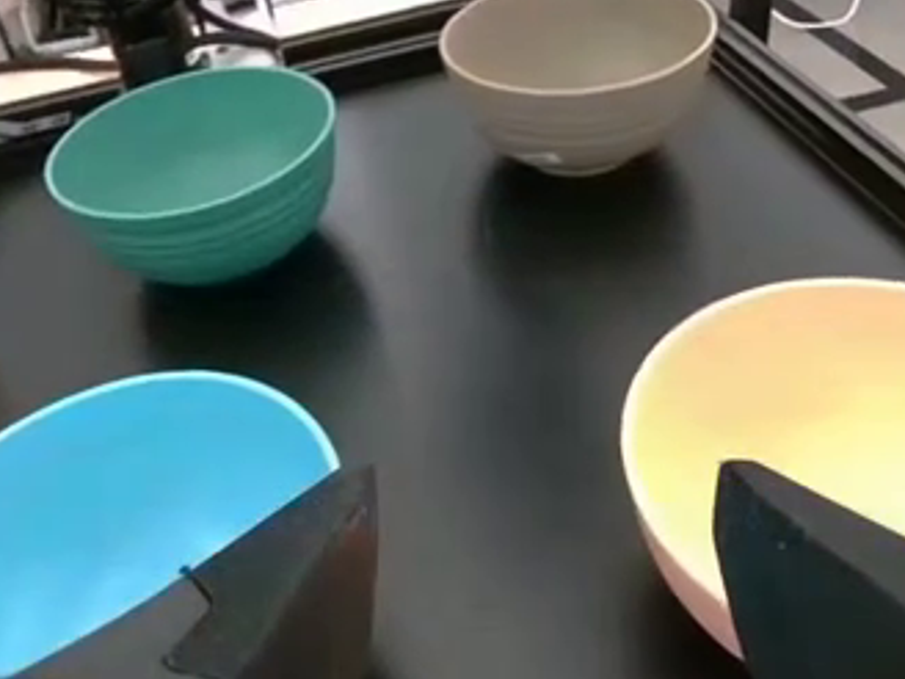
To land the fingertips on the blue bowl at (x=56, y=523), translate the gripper 6.0 in to the left, 4.3 in down and 6.8 in forward.
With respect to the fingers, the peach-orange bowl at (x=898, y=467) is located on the right.
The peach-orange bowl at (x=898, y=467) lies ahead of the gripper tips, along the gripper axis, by 7.5 in.
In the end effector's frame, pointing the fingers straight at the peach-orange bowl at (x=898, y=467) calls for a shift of 5.7 in to the right and 3.8 in down.
